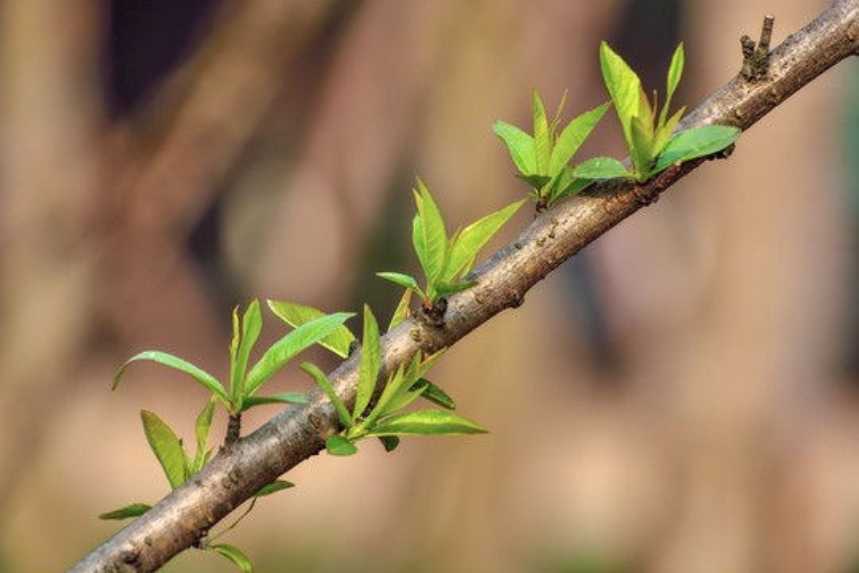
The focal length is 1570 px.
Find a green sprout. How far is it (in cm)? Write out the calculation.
Location: (240, 362)
Opposite edges: (113, 387), (352, 314)
Span in the image = √((352 - 113)² + (387 - 314)²) = 250 px
Physical span ≈ 4.5 cm
Depth = focal length × physical span / span in the image = 1570 × 4.5 / 250 = 28.3 cm
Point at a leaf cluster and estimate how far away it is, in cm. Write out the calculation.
Location: (390, 400)
Opposite edges: (301, 366), (485, 430)
Span in the image = √((485 - 301)² + (430 - 366)²) = 195 px
Physical span ≈ 3.5 cm
Depth = focal length × physical span / span in the image = 1570 × 3.5 / 195 = 28.2 cm
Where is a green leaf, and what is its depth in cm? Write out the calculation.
Location: (425, 425)
Opposite edges: (368, 433), (485, 428)
Span in the image = √((485 - 368)² + (433 - 428)²) = 117 px
Physical span ≈ 2.1 cm
Depth = focal length × physical span / span in the image = 1570 × 2.1 / 117 = 28.2 cm
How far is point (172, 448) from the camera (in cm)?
29.1
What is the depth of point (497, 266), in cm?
28.0
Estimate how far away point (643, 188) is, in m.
0.282
